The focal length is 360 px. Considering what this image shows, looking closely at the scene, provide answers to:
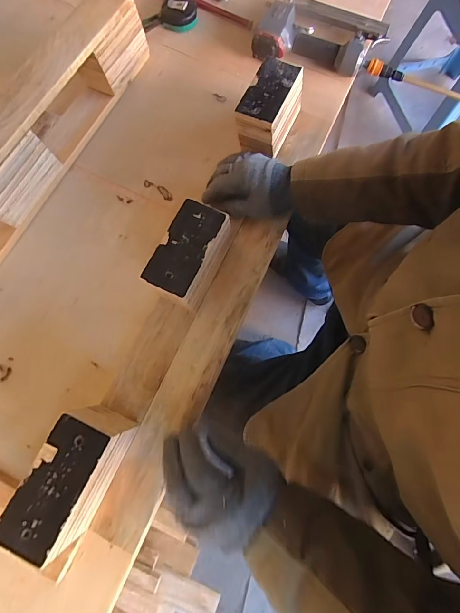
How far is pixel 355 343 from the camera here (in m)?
0.43

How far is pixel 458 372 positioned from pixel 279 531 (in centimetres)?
23.8

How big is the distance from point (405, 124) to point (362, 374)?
1153 mm

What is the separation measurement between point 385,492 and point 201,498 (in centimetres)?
20.0

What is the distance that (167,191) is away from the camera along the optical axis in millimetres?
562

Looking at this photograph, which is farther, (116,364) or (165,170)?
(165,170)

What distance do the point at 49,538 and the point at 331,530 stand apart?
0.26 meters

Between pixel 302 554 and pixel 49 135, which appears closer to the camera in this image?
pixel 302 554

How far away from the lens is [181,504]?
0.38m

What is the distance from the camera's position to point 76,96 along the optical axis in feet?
1.91

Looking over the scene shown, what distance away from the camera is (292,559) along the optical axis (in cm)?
35.9

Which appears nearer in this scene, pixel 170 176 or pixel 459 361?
pixel 459 361

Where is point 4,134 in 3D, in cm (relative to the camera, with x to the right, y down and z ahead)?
(-28.5, -22.4, 45.3)

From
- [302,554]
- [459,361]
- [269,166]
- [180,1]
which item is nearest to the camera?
[459,361]

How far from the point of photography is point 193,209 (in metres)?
0.44

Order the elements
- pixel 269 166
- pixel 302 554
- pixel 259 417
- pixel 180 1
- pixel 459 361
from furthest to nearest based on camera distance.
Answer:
pixel 180 1
pixel 259 417
pixel 269 166
pixel 302 554
pixel 459 361

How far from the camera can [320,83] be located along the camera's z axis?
0.58 metres

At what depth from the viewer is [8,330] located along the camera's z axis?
535 millimetres

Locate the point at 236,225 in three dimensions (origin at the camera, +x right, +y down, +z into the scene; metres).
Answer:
(0.012, -0.125, 0.521)

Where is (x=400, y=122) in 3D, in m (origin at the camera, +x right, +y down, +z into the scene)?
(0.634, -0.684, 1.160)

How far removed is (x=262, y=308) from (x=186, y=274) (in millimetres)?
700

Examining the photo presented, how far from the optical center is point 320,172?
0.45 metres

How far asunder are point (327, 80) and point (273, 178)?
29.2 centimetres
